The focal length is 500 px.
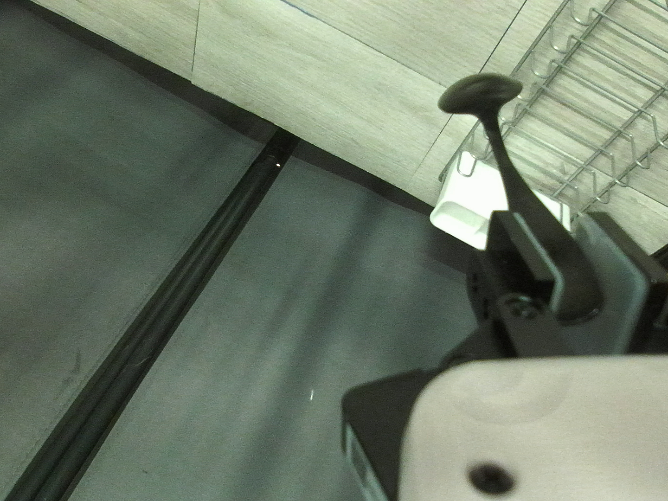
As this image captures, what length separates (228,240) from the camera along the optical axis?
2.021 ft

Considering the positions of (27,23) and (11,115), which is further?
(27,23)

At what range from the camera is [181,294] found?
0.557m

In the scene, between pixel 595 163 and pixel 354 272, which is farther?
pixel 354 272

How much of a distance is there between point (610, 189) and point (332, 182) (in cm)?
35.2

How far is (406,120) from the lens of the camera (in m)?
0.578

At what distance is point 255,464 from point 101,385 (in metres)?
0.164

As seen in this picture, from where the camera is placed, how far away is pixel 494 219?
14.7cm

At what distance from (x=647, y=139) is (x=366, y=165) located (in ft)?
1.030

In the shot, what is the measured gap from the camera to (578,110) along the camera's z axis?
0.500 m

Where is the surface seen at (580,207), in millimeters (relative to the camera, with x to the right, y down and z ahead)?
(289, -51, 577)

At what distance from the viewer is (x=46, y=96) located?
632mm

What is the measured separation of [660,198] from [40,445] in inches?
25.95

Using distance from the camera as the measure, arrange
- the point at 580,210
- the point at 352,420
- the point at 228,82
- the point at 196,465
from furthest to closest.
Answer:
1. the point at 228,82
2. the point at 580,210
3. the point at 196,465
4. the point at 352,420

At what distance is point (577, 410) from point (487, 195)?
1.617 feet

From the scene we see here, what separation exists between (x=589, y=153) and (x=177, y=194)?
0.484m

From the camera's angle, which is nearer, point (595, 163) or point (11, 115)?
point (595, 163)

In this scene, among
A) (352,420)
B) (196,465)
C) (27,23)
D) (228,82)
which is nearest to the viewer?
(352,420)

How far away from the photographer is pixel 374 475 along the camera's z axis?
88 mm

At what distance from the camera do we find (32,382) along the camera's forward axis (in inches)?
18.26

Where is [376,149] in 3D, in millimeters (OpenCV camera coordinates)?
(54, -126, 622)

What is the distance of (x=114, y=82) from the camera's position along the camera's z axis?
2.255 ft

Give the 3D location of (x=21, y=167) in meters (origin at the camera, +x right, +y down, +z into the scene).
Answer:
(-0.351, -0.093, 0.571)
